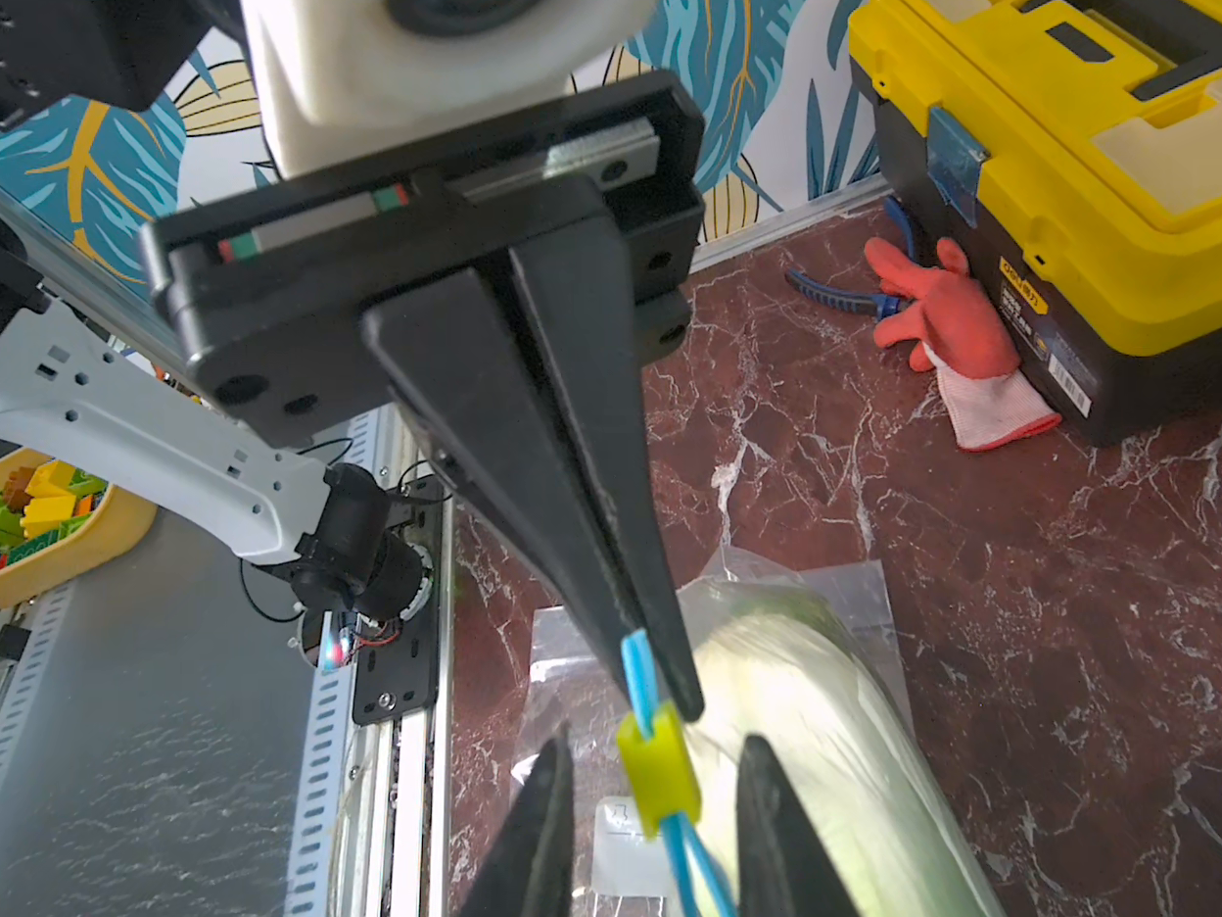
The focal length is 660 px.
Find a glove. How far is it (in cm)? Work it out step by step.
Position in the image: (968, 349)
Edges: (887, 242), (1006, 443)
Size in pixels = sqrt((1006 - 887)^2 + (443 - 242)^2) = 234 px
Real size ≈ 18.5 cm
Distance from the camera = focal length * real size / size in pixels = 660 * 18.5 / 234 = 52.2 cm
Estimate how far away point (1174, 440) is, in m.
0.442
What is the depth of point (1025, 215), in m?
0.389
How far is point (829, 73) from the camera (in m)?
0.634
